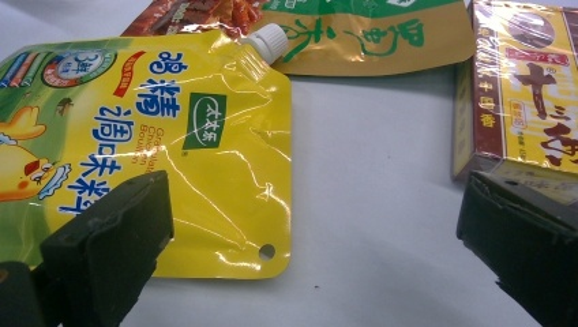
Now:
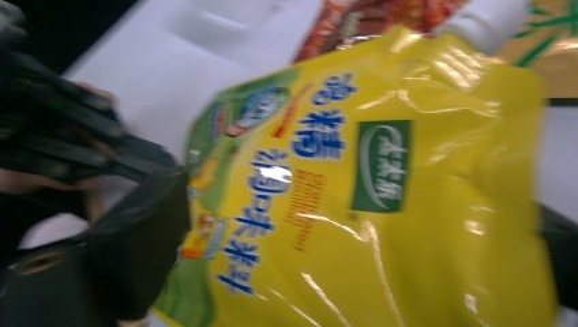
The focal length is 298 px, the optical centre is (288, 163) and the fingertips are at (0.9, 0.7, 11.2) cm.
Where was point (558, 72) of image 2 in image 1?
[308, 60]
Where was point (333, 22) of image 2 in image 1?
[165, 8]
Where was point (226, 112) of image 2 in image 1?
[43, 63]
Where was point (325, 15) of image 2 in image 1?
[159, 2]
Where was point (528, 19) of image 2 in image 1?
[294, 29]
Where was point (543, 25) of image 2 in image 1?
[301, 33]
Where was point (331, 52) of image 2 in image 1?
[164, 34]
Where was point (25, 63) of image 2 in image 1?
out of view
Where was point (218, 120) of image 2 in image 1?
[31, 69]
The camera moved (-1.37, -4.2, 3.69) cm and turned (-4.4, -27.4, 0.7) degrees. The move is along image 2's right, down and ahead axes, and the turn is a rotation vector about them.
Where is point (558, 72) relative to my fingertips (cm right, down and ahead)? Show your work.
Match in image 1: (308, 60)
Lens distortion: small
With the camera's turn undone = (308, 60) rotated by (4.4, 27.4, -0.7) degrees = (471, 12)
Parallax in x = 471 - 558 = -87 px
Pixels from centre = 471 - 288 = 183 px
Depth = (focal length * move right - pixels from centre * move ahead) / parallax = (298 * (-1.37) - 183 * 3.69) / (-87) = (-408.26 - 675.27) / (-87) = -1083.53 / (-87) = 12.5 cm
Right of the camera ≈ 11.5 cm
Down from the camera ≈ -3.8 cm
Offset = (right, down, depth) - fingertips = (11.5, -3.8, 12.5) - (0.9, 0.7, 11.2) = (10.6, -4.5, 1.3) cm
Is that point where the fingertips would close? no
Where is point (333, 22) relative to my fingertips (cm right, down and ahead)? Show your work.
Match in image 1: (165, 8)
Lens distortion: small
With the camera's turn undone = (165, 8) rotated by (4.4, 27.4, -0.7) degrees = (310, -9)
Parallax in y = -9 - 22 = -31 px
Pixels from centre = -9 - 163 = -172 px
Depth = (focal length * move down - pixels from centre * move ahead) / parallax = (298 * (-4.2) - (-172) * 3.69) / (-31) = (-1251.6 - (-634.68)) / (-31) = -616.92 / (-31) = 19.9 cm
Right of the camera = (x - centre x) * depth / focal length = (333 - 288) * 19.9 / 298 = 3.0 cm
Down from the camera = (y - centre y) * depth / focal length = (22 - 163) * 19.9 / 298 = -9.4 cm
Offset = (right, down, depth) - fingertips = (3.0, -9.4, 19.9) - (0.9, 0.7, 11.2) = (2.1, -10.1, 8.7) cm
Is that point where the fingertips would close? no
